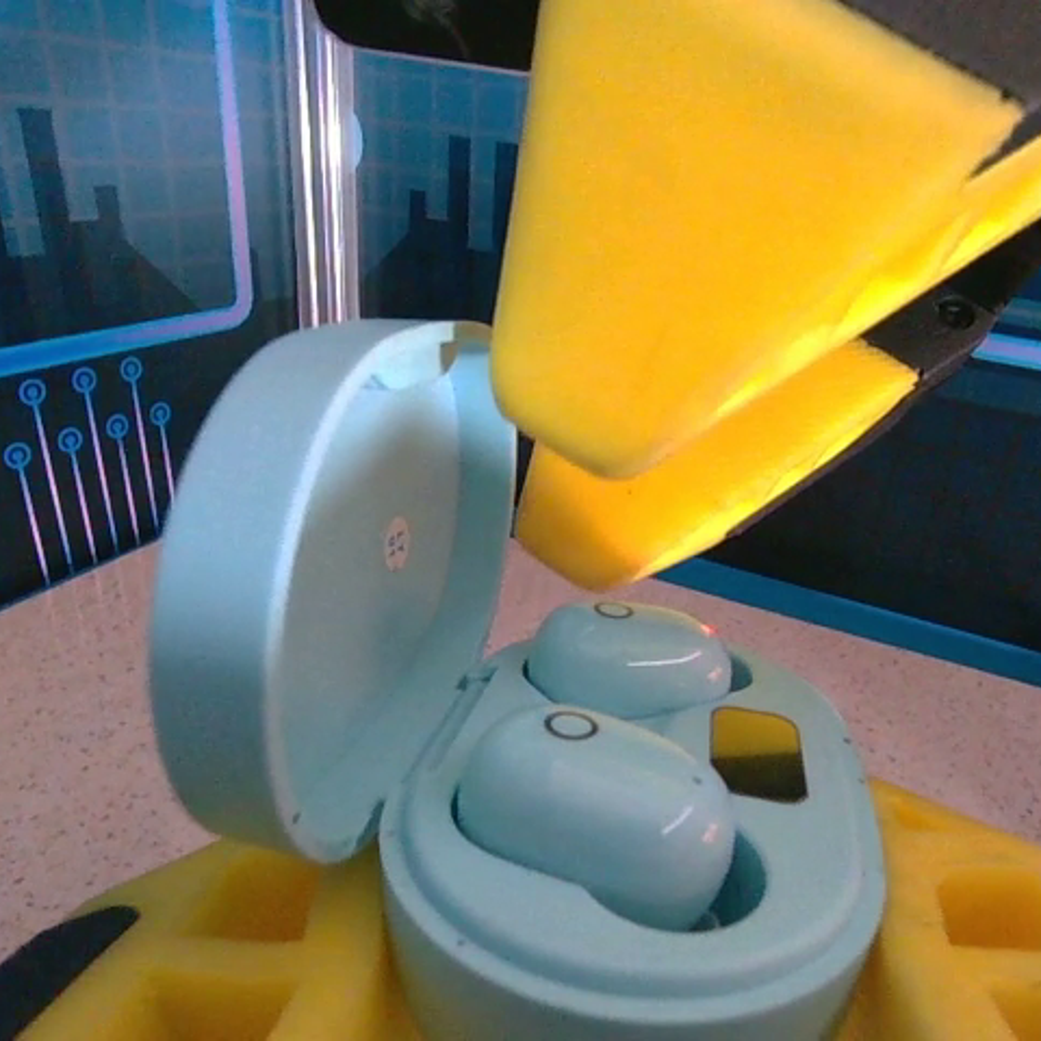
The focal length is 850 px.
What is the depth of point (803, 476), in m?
0.120
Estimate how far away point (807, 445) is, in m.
0.119
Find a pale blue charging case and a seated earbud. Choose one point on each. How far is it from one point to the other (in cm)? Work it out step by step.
Pale blue charging case: pixel (326, 699), depth ≈ 6.7 cm
Seated earbud: pixel (582, 797), depth ≈ 5.5 cm
Offset in the image plane ≈ 2.1 cm
Depth offset = 6.7 − 5.5 = 1.2 cm
Total distance = √(offset in the image plane² + depth offset²) = √(2.1² + 1.2²) = 2.4 cm
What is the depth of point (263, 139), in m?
0.665
